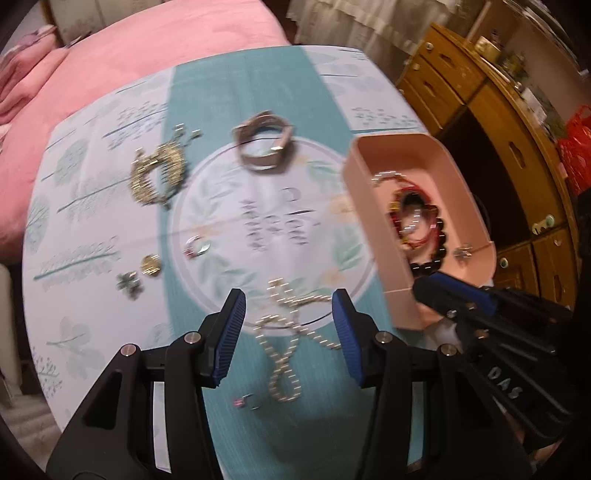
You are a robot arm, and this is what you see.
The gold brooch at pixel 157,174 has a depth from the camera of 21.3 centimetres.
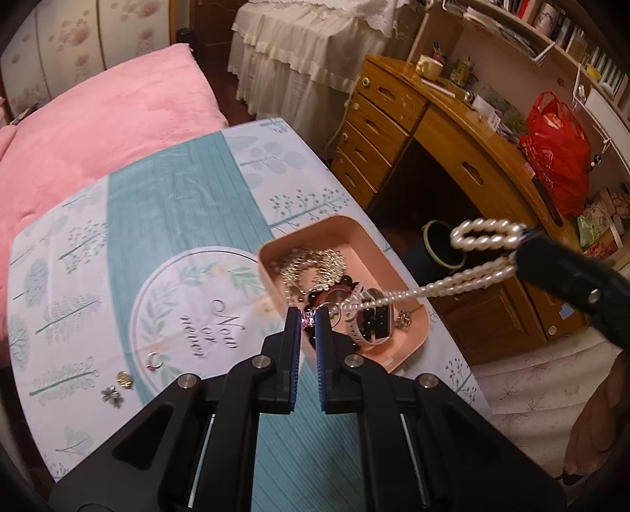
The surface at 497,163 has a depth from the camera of 48.2 centimetres.
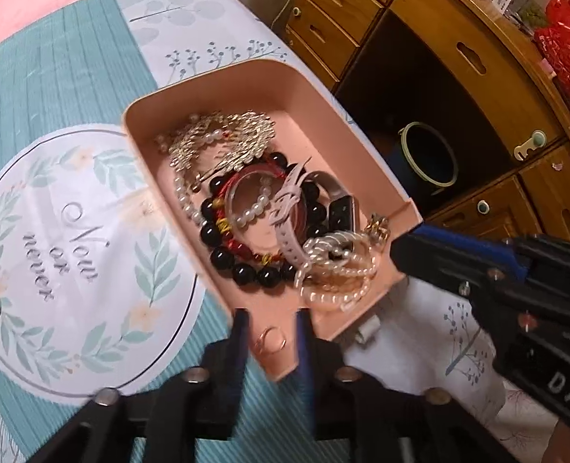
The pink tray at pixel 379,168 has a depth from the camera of 18.5 centimetres.
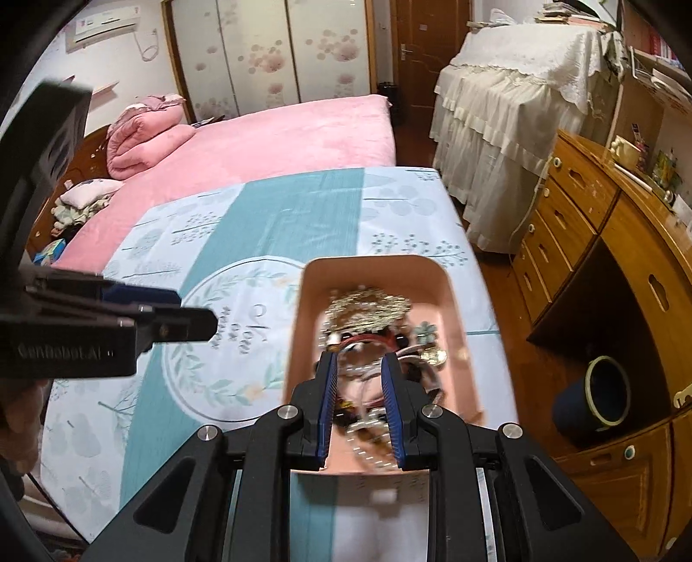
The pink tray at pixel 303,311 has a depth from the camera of 22.0 centimetres.
